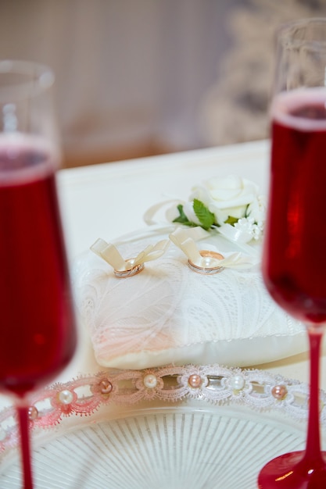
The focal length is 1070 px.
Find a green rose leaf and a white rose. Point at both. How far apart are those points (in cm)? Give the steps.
Green rose leaf: at (203, 214), depth ≈ 66.5 cm
White rose: at (226, 196), depth ≈ 67.4 cm
Difference in the image plane ≈ 1.9 cm
Depth difference = 67.4 − 66.5 = 0.9 cm
Straight-line distance = √(difference in the image plane² + depth difference²) = √(1.9² + 0.9²) = 2.1 cm
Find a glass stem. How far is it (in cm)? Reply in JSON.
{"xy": [314, 398], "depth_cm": 51.8}
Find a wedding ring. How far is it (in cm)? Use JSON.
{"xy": [207, 263], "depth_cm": 63.1}
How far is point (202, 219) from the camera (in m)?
0.666
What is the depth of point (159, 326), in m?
0.593
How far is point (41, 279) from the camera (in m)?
0.456
